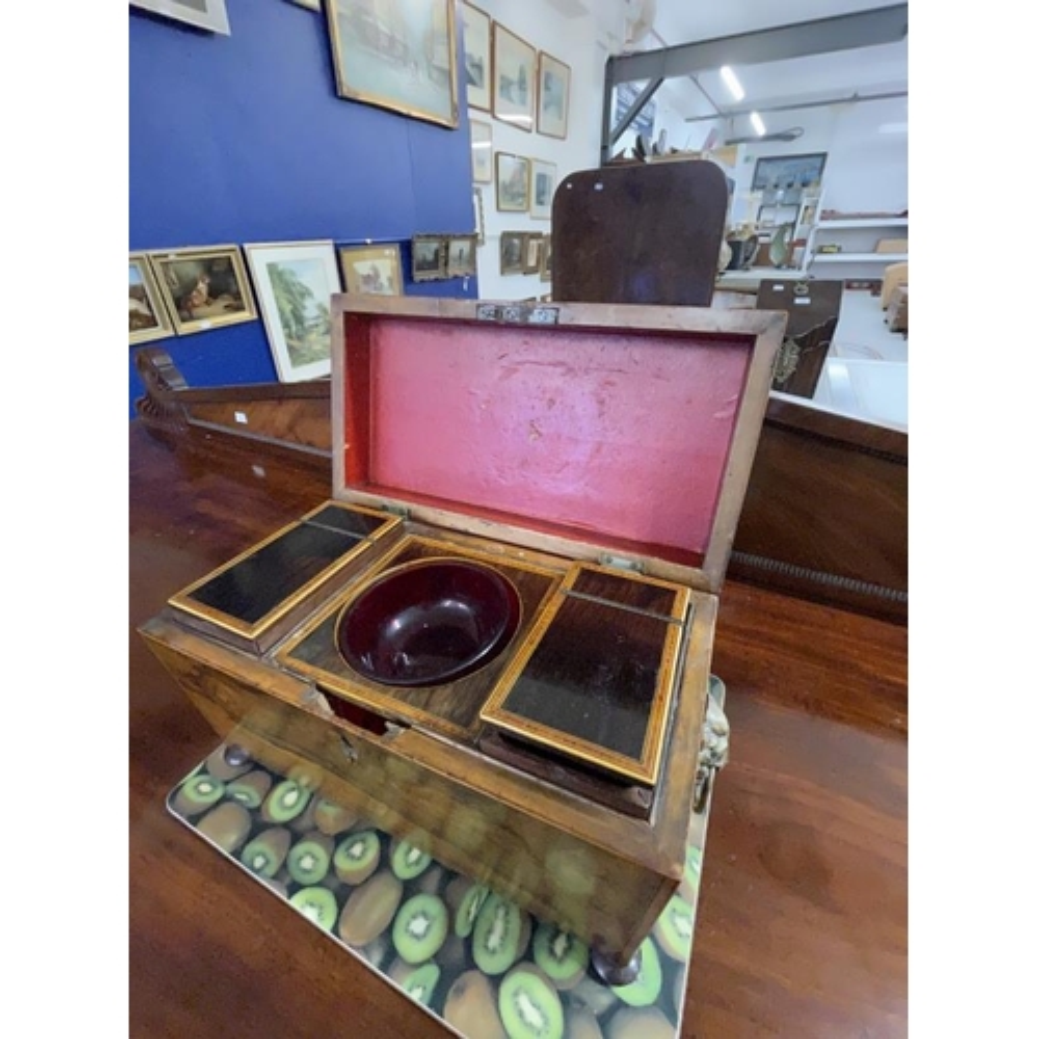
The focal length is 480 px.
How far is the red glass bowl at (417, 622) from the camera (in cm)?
57.3
